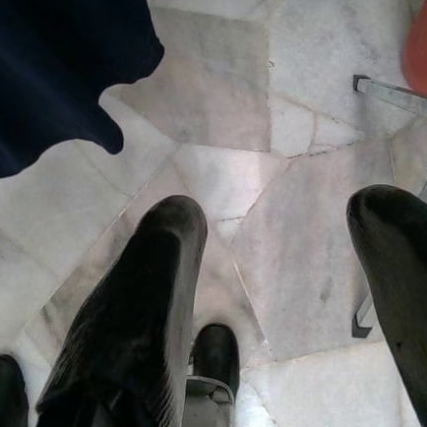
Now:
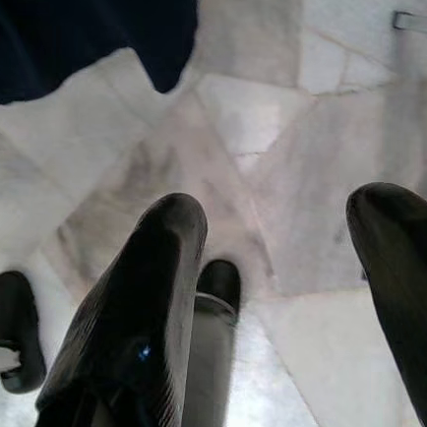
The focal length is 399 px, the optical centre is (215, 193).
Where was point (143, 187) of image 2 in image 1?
hidden
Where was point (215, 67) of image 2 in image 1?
[191, 137]
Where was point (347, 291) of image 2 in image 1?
[339, 350]
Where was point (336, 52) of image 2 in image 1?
[305, 116]
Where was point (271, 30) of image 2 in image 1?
[241, 99]
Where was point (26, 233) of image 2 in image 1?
[9, 316]
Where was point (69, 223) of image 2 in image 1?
[54, 302]
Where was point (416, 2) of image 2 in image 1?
[374, 66]
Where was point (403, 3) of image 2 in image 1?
[361, 67]
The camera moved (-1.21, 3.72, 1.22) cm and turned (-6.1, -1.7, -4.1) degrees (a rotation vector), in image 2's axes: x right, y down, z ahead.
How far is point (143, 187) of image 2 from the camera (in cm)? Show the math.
Same point in image 1: hidden, so can't triangulate
Depth by eye ~ 62.1 cm
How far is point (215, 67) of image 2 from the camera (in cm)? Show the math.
Same point in image 1: (191, 137)
Lens distortion: small
With the camera's turn undone = (191, 137) rotated by (6.1, 1.7, 4.1) degrees = (208, 92)
Parallax in y = 92 - 67 = 25 px
Pixels from centre = 92 - 193 = -101 px
Depth = (focal length * move down - pixels from centre * move ahead) / parallax = (399 * 3.72 - (-101) * 1.22) / 25 = (1484.28 - (-123.22)) / 25 = 1607.5 / 25 = 64.3 cm
